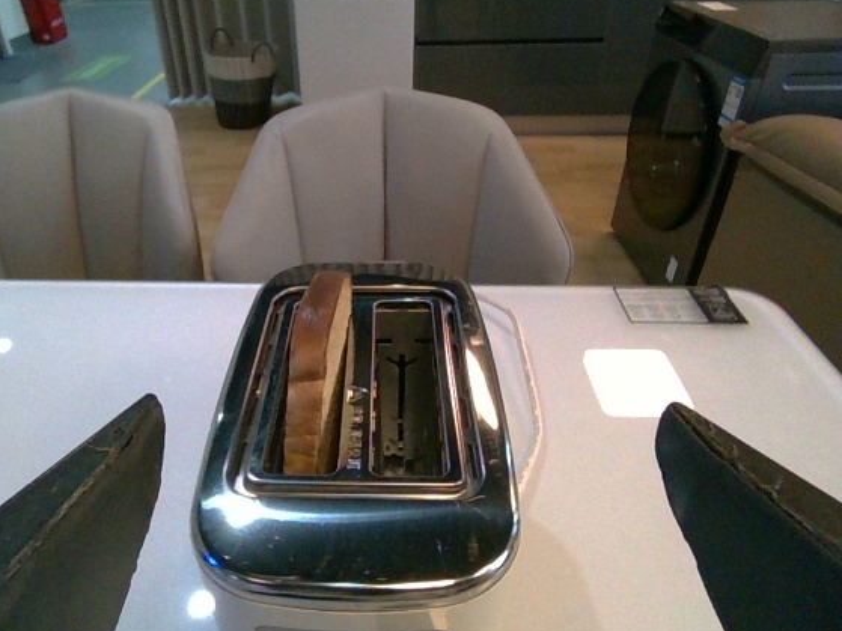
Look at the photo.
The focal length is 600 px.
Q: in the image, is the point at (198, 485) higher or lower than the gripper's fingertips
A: Lower
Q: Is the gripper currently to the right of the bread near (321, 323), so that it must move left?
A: Yes
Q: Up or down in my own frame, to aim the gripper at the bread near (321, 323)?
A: down
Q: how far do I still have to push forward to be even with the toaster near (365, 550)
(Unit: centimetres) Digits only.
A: 8.7
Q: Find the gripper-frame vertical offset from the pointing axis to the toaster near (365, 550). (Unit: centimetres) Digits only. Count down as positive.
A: 15.4
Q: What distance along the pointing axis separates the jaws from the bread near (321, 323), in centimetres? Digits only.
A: 18.4
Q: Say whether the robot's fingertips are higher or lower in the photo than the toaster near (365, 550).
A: Higher
